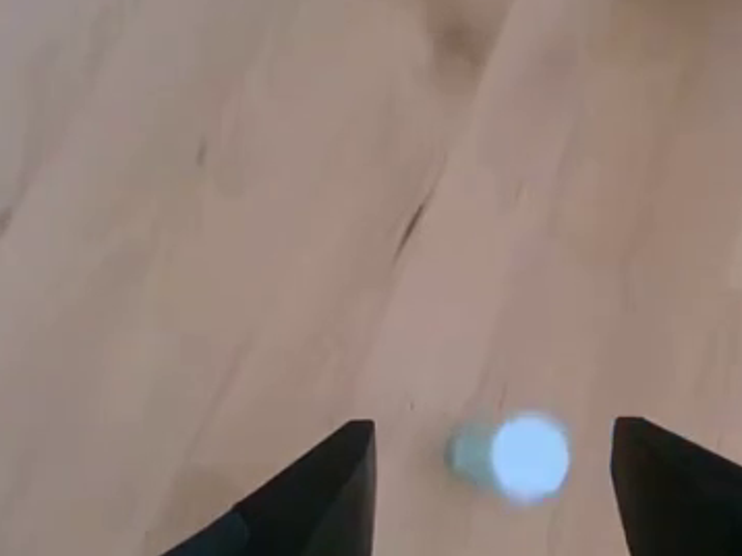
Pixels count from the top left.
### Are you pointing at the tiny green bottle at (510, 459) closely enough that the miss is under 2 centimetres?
no

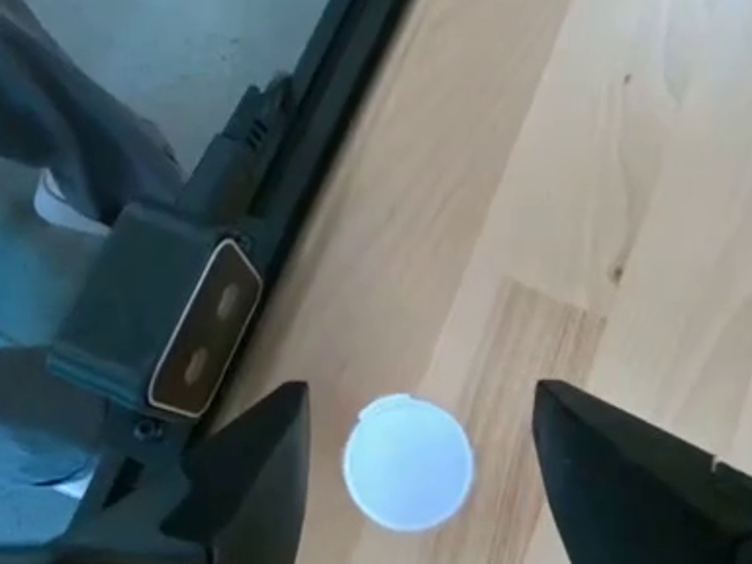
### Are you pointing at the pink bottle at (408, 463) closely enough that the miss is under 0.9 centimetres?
no

